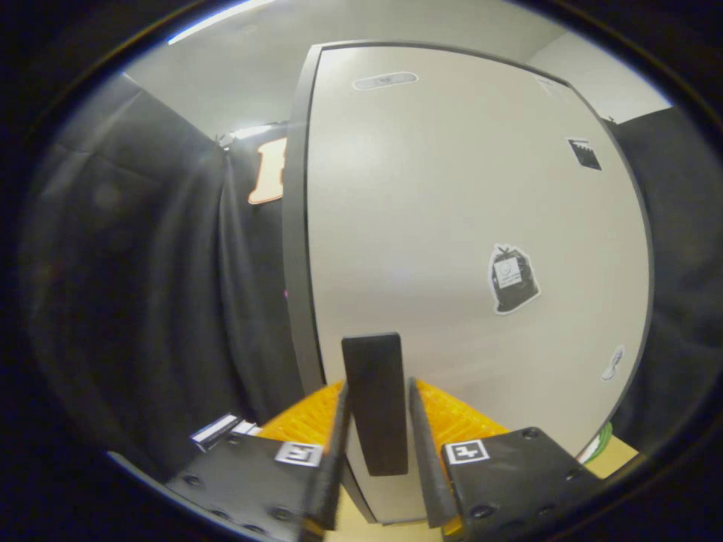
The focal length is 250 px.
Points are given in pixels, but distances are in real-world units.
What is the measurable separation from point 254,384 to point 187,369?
24.6 centimetres

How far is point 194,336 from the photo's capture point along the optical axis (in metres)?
0.630

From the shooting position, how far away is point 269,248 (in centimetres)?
75.9

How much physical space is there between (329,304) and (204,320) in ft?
2.461

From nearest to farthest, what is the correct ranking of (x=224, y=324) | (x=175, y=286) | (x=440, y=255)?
(x=440, y=255) → (x=175, y=286) → (x=224, y=324)

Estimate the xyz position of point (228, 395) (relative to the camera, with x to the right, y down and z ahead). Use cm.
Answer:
(-47.3, 47.8, 65.6)

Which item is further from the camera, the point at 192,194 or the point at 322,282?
the point at 192,194

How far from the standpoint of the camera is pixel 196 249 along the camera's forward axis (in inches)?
27.66

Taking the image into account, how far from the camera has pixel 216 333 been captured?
725 mm

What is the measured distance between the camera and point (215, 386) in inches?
25.08

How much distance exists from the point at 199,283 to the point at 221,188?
0.449 m

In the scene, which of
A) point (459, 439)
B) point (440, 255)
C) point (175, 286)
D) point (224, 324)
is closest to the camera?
point (459, 439)

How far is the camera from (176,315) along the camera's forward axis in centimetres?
58.0

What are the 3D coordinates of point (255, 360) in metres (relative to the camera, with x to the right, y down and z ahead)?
(-0.361, 0.334, 0.723)

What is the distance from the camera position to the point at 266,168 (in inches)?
31.57

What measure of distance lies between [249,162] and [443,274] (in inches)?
39.35

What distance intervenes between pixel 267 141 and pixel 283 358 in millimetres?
948

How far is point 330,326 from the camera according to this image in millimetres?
160

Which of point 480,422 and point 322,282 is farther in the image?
point 322,282

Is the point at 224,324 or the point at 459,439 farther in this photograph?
the point at 224,324

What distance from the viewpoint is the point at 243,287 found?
757 mm

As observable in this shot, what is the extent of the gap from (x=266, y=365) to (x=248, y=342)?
10.6 cm

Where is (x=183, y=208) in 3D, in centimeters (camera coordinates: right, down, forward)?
(-60.3, -24.6, 64.3)
